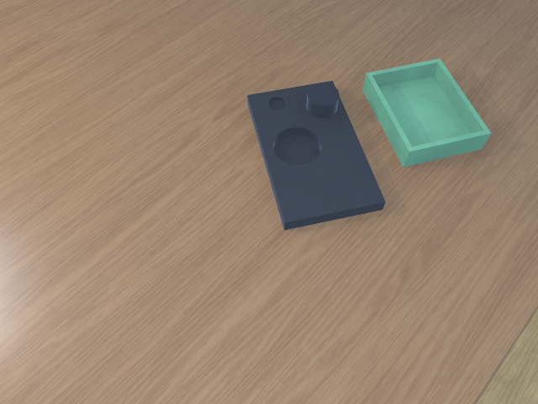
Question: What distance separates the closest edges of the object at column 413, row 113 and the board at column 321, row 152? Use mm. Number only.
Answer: 32

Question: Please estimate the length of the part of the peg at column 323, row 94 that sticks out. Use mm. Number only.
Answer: 18

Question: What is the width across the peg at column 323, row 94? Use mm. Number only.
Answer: 31

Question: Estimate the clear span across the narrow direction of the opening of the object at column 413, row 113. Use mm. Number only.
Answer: 74

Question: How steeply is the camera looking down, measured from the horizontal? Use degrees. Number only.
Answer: 58

